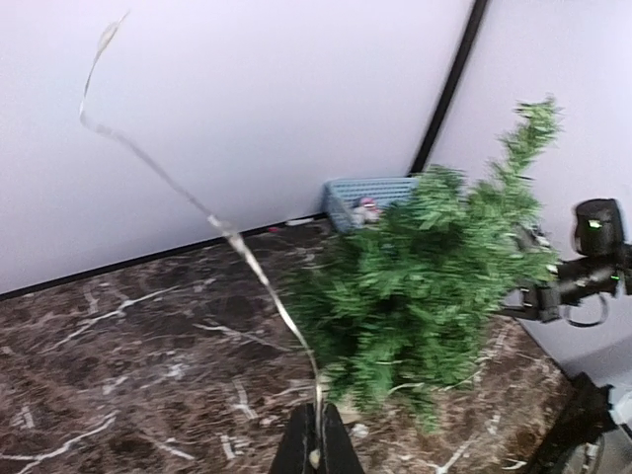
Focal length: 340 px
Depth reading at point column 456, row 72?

74 centimeters

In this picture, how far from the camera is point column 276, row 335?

57 centimeters

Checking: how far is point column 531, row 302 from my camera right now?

38 centimeters

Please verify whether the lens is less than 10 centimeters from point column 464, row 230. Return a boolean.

false

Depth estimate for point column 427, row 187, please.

25 centimeters

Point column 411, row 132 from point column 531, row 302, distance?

59 centimeters

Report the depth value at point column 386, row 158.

86 centimeters

